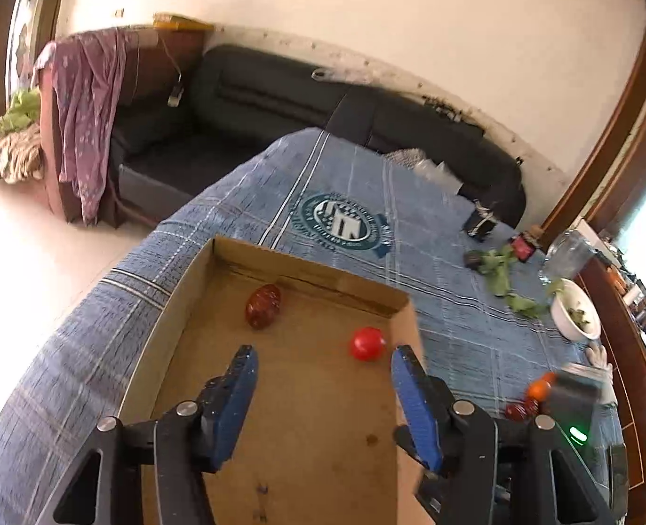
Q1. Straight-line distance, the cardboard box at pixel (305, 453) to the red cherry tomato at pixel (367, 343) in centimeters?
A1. 10.9 cm.

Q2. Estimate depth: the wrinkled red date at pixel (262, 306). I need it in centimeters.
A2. 23.8 cm.

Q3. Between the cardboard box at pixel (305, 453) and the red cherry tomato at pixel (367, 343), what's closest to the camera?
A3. The cardboard box.

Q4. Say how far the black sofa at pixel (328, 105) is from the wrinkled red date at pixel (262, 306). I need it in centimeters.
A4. 121.1 cm.

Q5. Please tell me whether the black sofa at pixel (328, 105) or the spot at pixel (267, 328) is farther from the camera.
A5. The black sofa at pixel (328, 105).

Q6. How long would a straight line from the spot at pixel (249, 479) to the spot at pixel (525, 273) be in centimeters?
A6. 63.1 cm.

